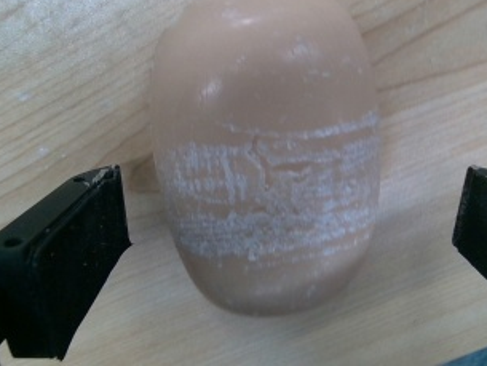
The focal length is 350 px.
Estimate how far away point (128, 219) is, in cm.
10.9
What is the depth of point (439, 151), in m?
0.110
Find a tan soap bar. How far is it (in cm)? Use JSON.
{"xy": [264, 109], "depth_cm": 6.5}
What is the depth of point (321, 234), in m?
0.086
